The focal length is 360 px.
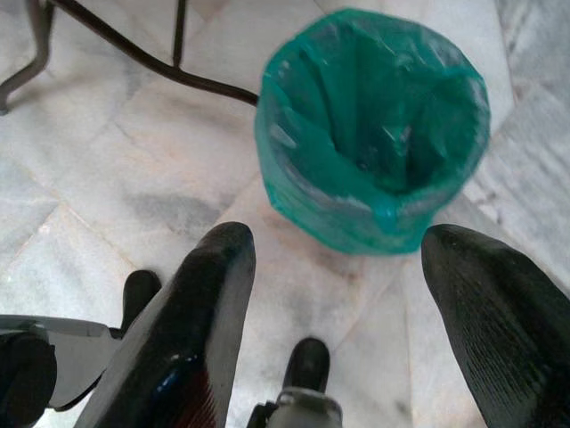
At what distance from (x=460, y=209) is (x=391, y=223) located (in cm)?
35.2

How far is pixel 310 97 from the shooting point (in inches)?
18.11

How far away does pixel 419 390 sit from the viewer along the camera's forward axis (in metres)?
0.622

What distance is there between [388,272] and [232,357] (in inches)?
24.72

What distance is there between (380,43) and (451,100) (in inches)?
4.55

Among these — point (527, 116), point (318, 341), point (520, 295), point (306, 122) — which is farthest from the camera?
point (527, 116)

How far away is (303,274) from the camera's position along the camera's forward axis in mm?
663

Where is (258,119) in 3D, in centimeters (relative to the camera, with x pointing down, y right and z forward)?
(-12.0, -3.8, 47.3)

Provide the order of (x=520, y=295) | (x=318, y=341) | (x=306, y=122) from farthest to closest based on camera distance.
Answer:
(x=318, y=341), (x=306, y=122), (x=520, y=295)

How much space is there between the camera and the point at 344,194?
401 millimetres

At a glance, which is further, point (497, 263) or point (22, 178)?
point (22, 178)

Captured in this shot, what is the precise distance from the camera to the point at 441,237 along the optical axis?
91 millimetres

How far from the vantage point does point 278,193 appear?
1.544ft

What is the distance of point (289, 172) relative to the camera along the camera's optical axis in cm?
41.9

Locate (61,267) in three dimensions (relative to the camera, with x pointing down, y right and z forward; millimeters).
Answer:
(109, -430, 678)

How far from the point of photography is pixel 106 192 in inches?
27.86

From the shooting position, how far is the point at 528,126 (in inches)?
28.14

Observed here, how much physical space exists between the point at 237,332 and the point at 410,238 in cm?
40.4

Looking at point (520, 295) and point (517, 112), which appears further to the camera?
point (517, 112)

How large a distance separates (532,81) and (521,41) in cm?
9.8

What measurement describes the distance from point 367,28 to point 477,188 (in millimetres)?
402

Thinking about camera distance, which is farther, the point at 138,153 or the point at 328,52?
the point at 138,153

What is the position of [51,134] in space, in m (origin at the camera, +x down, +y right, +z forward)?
(-0.160, -0.492, 0.740)
